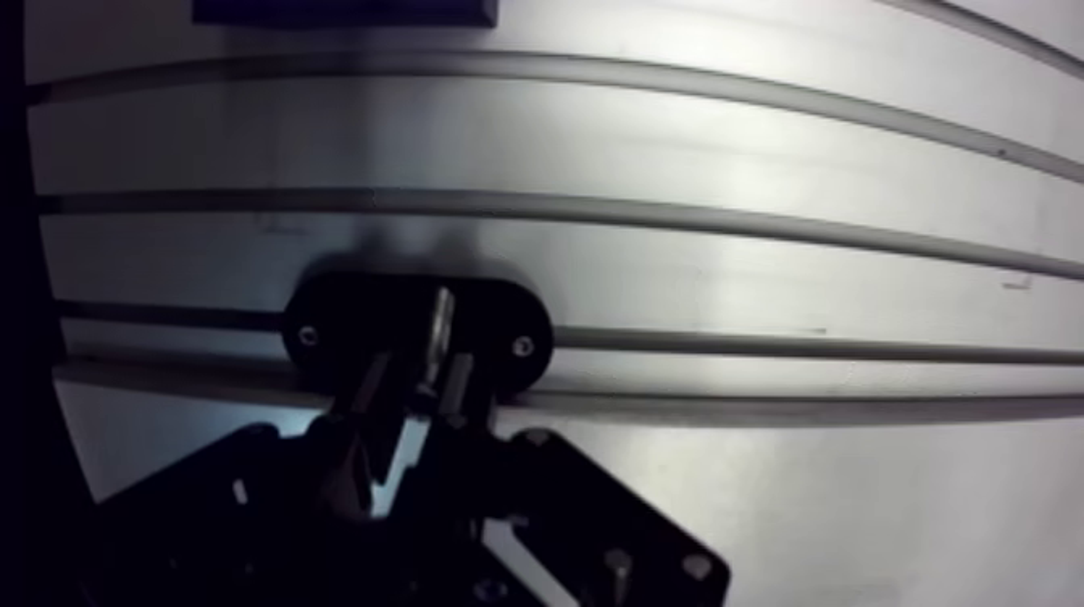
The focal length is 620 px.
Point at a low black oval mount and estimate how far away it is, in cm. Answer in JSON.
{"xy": [358, 315], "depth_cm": 22.4}
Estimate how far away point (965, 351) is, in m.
0.247
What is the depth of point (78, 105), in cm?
19.2
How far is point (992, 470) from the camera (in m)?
0.264
